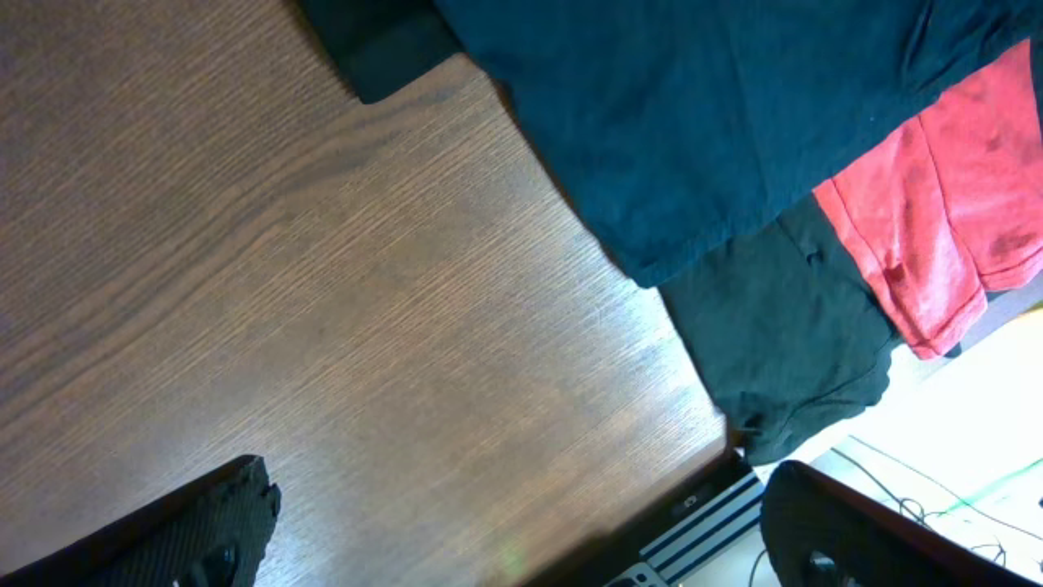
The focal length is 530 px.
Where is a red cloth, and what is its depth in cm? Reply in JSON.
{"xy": [932, 204], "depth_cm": 31.5}
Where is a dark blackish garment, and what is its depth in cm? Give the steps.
Position in the image: (791, 339)
Endpoints: (703, 381), (865, 284)
Apparent size = sqrt((865 - 703)^2 + (381 - 284)^2) = 189 px
Physical size ≈ 11.8 cm
Depth = focal length * physical size / apparent size = 530 * 11.8 / 189 = 33.1 cm
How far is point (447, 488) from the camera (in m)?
0.342
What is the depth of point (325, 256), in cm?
26.8
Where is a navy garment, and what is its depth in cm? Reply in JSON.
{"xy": [701, 105], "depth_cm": 25.9}
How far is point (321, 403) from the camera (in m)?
0.299
